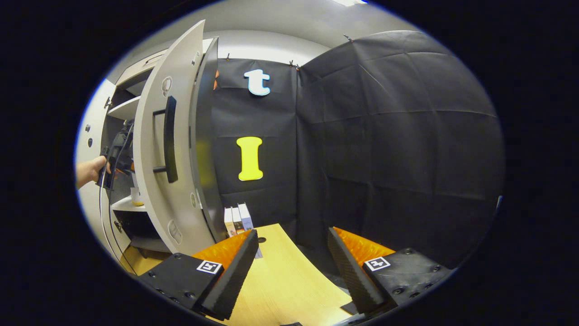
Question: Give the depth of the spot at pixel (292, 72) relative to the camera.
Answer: It's about 99.3 centimeters away.

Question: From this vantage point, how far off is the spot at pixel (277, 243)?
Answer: Estimated at 62.0 centimeters.

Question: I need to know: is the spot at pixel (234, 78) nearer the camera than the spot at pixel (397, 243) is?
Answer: No

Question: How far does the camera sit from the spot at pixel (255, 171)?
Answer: Looks like 90.0 centimeters.

